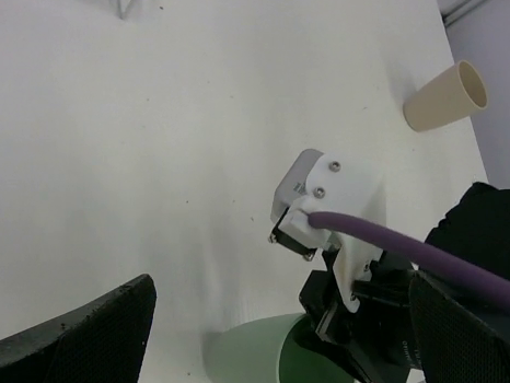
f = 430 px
Is the list [the beige cup @ column 454, row 94, the mint cup @ column 257, row 363] already sorted by image x from smallest to largest, with x growing rightward? No
Which edge of the image, left or right, should be trimmed inward to remove the beige cup @ column 454, row 94 while keeping the mint cup @ column 257, row 363? Right
